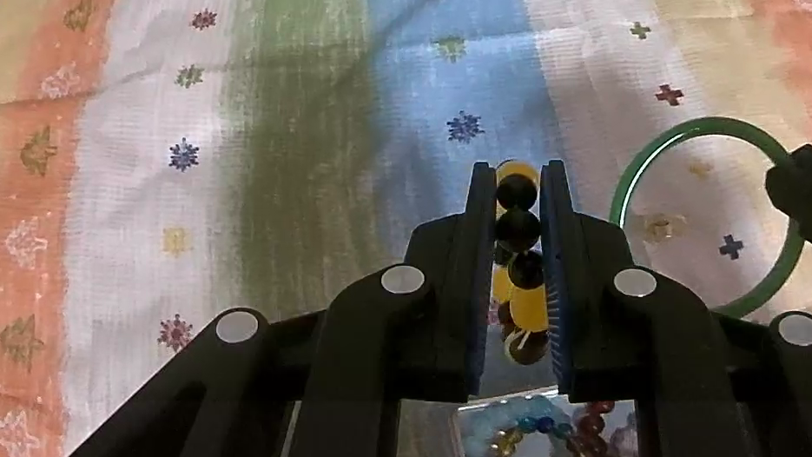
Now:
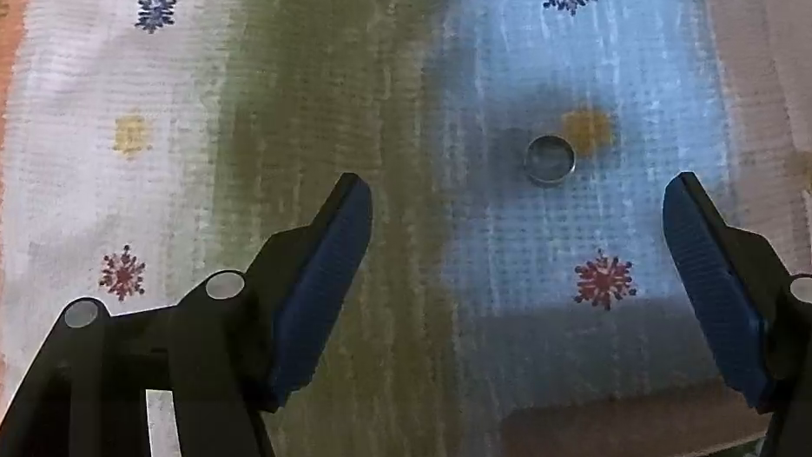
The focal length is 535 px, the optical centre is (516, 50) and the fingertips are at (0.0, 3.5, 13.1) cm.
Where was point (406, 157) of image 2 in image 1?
[368, 243]
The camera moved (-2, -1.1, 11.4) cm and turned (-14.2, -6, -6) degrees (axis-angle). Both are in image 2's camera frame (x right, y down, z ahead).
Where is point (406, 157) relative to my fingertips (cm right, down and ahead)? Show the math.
Match in image 1: (368, 243)
Lens distortion: too large to triangulate
Depth ≈ 18.8 cm
Right of the camera ≈ -4.0 cm
Down from the camera ≈ 3.9 cm
From the fingertips = (right, down, depth) − fingertips = (-4.0, 3.9, 18.8) − (0.0, 3.5, 13.1) = (-4.0, 0.4, 5.7) cm
Is that point where the fingertips would close? no
